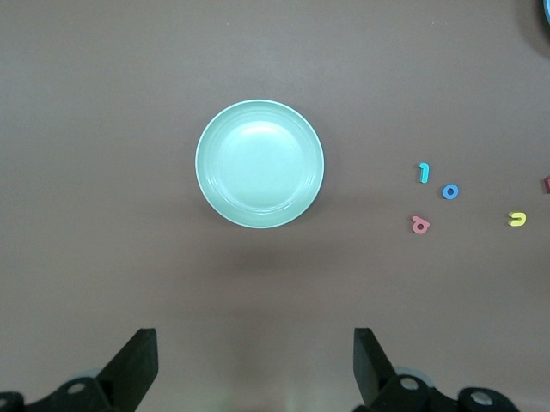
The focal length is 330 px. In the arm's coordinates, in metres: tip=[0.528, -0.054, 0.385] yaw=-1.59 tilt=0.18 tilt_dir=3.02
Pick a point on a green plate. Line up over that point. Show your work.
Green plate: pixel (259, 160)
Going straight down, the gripper lands at: (275, 184)
Offset right in the picture ≈ -0.026 m
Offset up in the picture ≈ 0.039 m
Picture right, in the arm's axes = (cos(yaw), sin(yaw)) = (cos(-1.59), sin(-1.59)) = (-0.019, -1.000)
Picture up, in the arm's axes = (-sin(yaw), cos(yaw)) = (1.000, -0.019)
Move = offset right · picture right + offset up · picture up = -0.026 · (-0.019, -1.000) + 0.039 · (1.000, -0.019) = (0.039, 0.025) m
Target = tip + move = (0.528, -0.054) + (0.039, 0.025) = (0.567, -0.029) m
Distance to move = √(0.039² + 0.025²) = 0.046 m
Already lined up (within 0.02 m)? 0.046 ≥ 0.02, so no
